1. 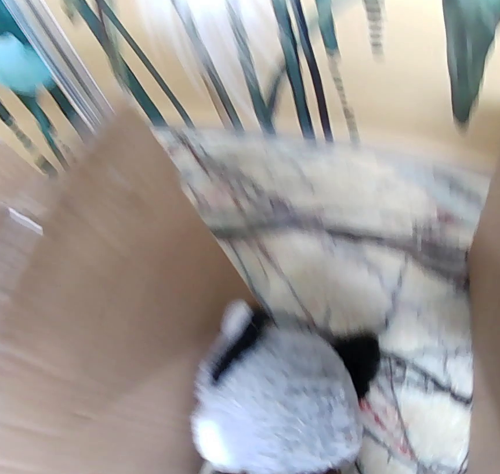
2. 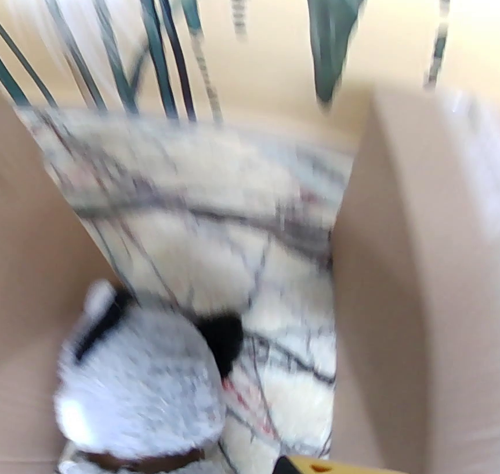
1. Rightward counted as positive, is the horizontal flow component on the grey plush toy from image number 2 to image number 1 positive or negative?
positive
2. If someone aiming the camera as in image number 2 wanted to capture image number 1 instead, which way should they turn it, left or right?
left
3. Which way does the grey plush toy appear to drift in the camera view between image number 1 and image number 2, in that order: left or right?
left
